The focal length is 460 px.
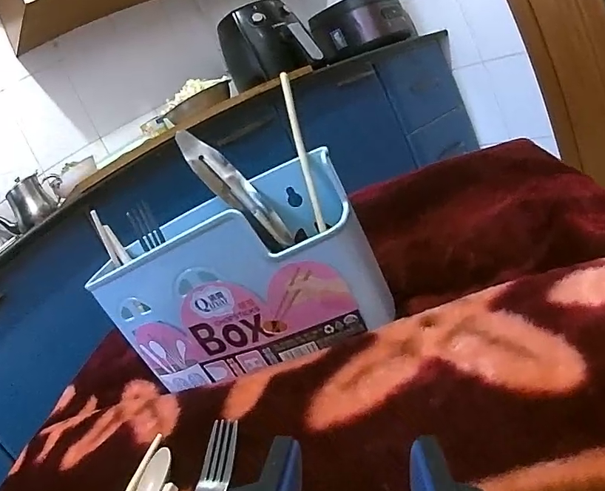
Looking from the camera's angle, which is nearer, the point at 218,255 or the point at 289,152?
the point at 218,255

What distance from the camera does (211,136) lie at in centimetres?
90.2

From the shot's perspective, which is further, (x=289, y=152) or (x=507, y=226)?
(x=289, y=152)

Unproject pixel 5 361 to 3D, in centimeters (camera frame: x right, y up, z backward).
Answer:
(-51.6, -16.7, -64.1)

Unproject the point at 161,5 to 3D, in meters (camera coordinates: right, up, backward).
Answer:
(-0.492, 0.841, -1.356)

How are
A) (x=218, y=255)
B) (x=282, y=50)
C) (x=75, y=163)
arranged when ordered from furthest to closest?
(x=282, y=50) > (x=75, y=163) > (x=218, y=255)

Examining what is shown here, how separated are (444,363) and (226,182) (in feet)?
0.608

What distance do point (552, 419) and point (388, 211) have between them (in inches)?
12.99

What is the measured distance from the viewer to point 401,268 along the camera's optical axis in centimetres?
34.0

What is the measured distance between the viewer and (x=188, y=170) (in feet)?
2.870

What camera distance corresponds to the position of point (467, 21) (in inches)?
51.83

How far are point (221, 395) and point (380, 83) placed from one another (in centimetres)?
112.6

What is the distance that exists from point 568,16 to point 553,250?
4.034ft

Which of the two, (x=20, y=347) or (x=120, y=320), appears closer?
(x=120, y=320)

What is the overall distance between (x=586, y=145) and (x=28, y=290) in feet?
5.028

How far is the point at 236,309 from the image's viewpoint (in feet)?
0.920

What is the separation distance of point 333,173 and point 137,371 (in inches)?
11.24

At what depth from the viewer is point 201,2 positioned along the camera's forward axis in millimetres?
1444

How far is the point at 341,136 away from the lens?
3.690ft

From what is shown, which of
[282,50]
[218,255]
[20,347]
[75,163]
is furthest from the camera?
[282,50]

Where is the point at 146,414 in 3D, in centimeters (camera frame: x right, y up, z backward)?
(-12.0, -12.1, -31.0)

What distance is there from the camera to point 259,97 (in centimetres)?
97.5

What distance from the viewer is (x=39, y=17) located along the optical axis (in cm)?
95.4
